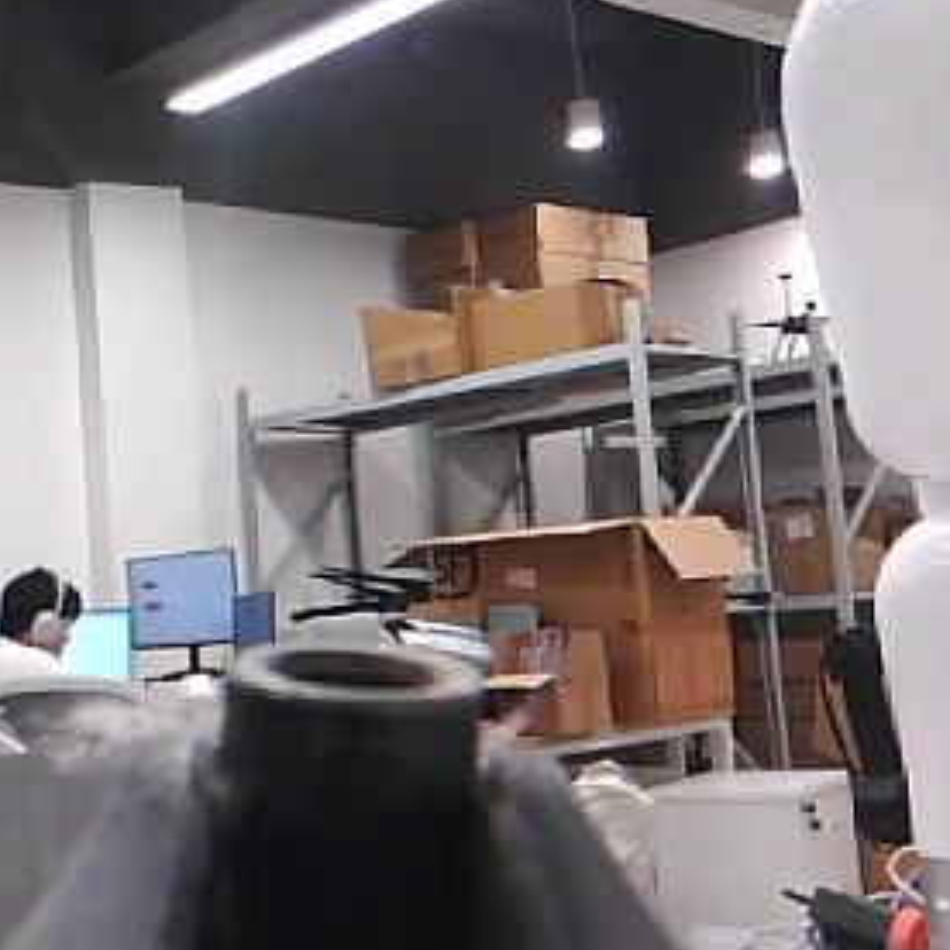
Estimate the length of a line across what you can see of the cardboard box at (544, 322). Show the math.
True span ≈ 42.0 cm
Edges: (473, 335), (625, 308)
Span in pixels = √((625 - 473)² + (335 - 308)²) = 154 px
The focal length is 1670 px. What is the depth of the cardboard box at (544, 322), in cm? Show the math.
Distance from the camera = focal length · true span / span in pixels = 1670 · 42.0 / 154 = 455.5 cm
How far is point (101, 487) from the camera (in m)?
4.506
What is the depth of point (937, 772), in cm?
78.0
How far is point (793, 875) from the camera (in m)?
3.328
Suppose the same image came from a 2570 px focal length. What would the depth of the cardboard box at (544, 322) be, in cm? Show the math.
Distance from the camera = focal length · true span / span in pixels = 2570 · 42.0 / 154 = 700.9 cm
